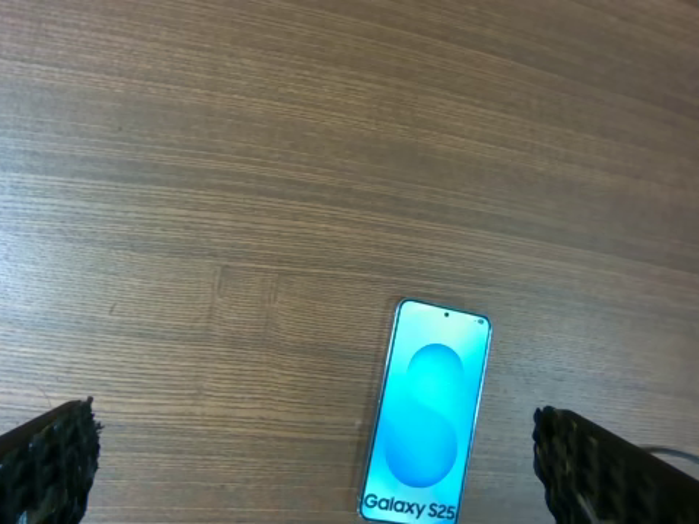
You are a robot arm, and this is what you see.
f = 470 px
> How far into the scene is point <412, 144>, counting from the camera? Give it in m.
0.341 m
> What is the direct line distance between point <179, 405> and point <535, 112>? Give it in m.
0.332 m
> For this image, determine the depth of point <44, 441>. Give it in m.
0.076 m
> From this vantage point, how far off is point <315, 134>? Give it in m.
0.323 m
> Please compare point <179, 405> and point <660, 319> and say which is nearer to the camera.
Point <179, 405>
